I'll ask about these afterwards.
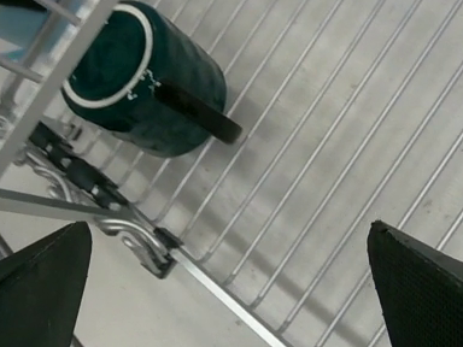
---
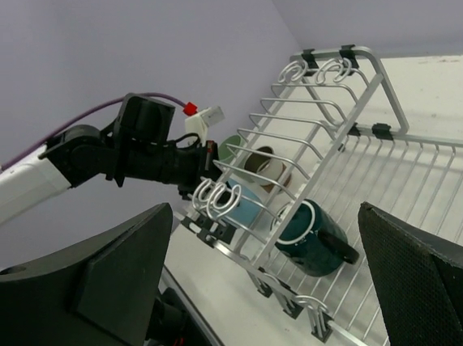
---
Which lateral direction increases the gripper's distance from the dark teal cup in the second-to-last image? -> right
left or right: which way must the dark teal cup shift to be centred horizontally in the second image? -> left
